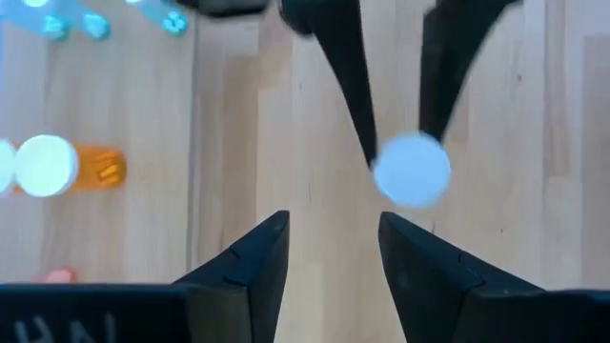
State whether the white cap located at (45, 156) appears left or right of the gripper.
Left.

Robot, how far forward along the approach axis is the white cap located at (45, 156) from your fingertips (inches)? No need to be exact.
5 inches.

